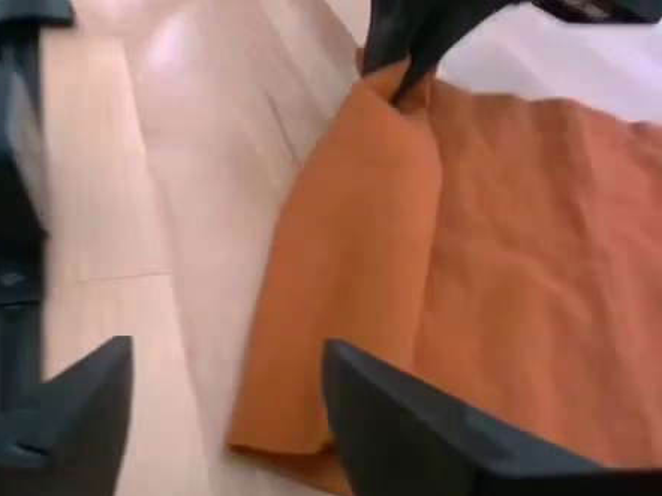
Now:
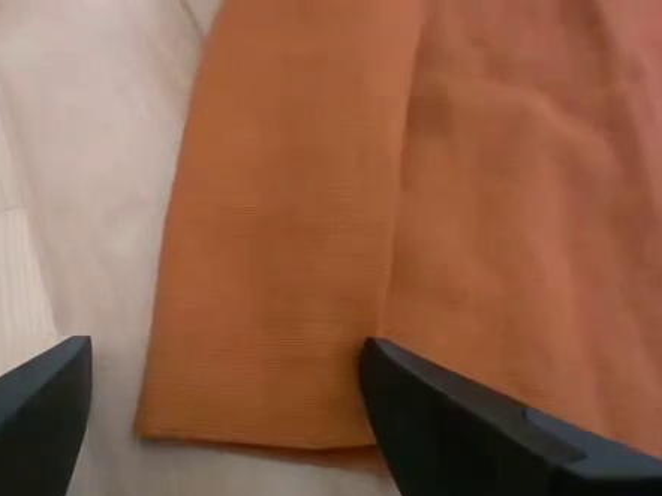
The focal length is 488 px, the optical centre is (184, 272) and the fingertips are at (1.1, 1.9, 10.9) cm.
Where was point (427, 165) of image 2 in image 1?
[445, 299]
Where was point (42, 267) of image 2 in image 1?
[179, 318]
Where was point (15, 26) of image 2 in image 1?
[173, 150]
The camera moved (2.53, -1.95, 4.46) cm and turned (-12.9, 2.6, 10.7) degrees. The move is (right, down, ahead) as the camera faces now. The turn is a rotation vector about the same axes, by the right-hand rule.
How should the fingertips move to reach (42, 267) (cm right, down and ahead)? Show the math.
Same point in image 1: (179, 318)
Lens distortion: small
With the camera's turn undone = (179, 318) rotated by (12.9, -2.6, -10.7) degrees = (155, 210)
Parallax in x = 155 - 42 = 113 px
Pixels from centre = 155 - 184 = -29 px
Depth = (focal length × move right - pixels from centre × move ahead) / parallax = (488 × 2.53 - (-29) × 4.46) / 113 = (1234.64 - (-129.34)) / 113 = 1363.98 / 113 = 12.1 cm
Right of the camera = (x - centre x) × depth / focal length = (42 - 184) × 12.1 / 488 = -3.5 cm
Down from the camera = (y - centre y) × depth / focal length = (267 - 272) × 12.1 / 488 = -0.1 cm
From the fingertips = (right, down, depth) - fingertips = (-3.5, -0.1, 12.1) - (1.1, 1.9, 10.9) = (-4.6, -2.0, 1.2) cm
Would closing now pinch that exact spot? no
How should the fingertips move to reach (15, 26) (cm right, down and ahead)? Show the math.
Same point in image 1: (173, 150)
Lens distortion: small
With the camera's turn undone = (173, 150) rotated by (12.9, -2.6, -10.7) degrees = (113, 31)
Parallax in x = 113 - 15 = 98 px
Pixels from centre = 113 - 184 = -71 px
Depth = (focal length × move right - pixels from centre × move ahead) / parallax = (488 × 2.53 - (-71) × 4.46) / 98 = (1234.64 - (-316.66)) / 98 = 1551.3 / 98 = 15.8 cm
Right of the camera = (x - centre x) × depth / focal length = (15 - 184) × 15.8 / 488 = -5.5 cm
Down from the camera = (y - centre y) × depth / focal length = (26 - 272) × 15.8 / 488 = -8.0 cm
From the fingertips = (right, down, depth) - fingertips = (-5.5, -8.0, 15.8) - (1.1, 1.9, 10.9) = (-6.6, -9.9, 4.9) cm
Would closing now pinch that exact spot? no
